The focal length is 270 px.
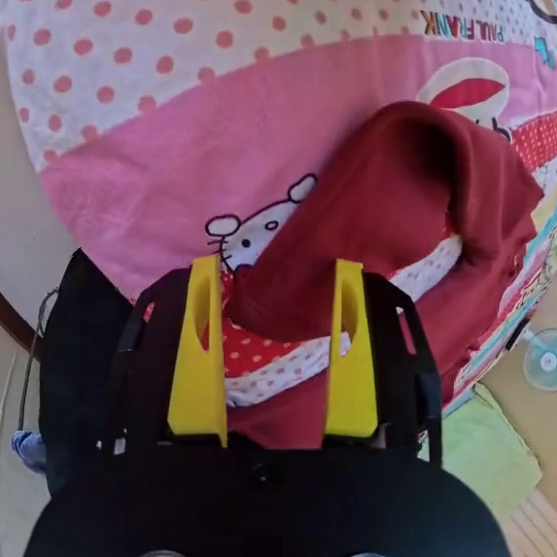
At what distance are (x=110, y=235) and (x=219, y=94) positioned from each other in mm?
107

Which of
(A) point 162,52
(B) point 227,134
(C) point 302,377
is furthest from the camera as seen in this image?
(C) point 302,377

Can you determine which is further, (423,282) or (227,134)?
(423,282)

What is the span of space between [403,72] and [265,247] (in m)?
0.168

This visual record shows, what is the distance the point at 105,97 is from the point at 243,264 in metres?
0.133

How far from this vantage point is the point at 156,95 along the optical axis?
0.111m

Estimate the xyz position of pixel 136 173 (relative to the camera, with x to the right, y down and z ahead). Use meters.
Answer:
(-0.078, -0.057, 0.132)

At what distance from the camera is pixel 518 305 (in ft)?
2.895

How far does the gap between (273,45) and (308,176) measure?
0.085m

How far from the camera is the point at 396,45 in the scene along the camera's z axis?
0.458 feet

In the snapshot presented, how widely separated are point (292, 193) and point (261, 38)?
9.7cm

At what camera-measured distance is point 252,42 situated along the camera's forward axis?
0.369 ft

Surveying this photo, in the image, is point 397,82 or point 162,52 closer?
point 162,52

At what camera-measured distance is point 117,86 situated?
0.331 feet

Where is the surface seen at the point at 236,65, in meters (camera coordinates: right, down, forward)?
(-0.022, -0.112, 0.117)

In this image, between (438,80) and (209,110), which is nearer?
(209,110)

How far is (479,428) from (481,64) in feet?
8.802

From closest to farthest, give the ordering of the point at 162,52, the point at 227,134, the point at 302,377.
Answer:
the point at 162,52 < the point at 227,134 < the point at 302,377

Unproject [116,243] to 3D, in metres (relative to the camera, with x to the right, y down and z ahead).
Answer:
(-0.104, -0.022, 0.157)

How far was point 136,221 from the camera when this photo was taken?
0.488 ft

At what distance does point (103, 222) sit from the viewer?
0.476 feet

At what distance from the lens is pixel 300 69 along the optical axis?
0.430ft

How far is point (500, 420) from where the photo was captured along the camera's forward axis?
1.745 m
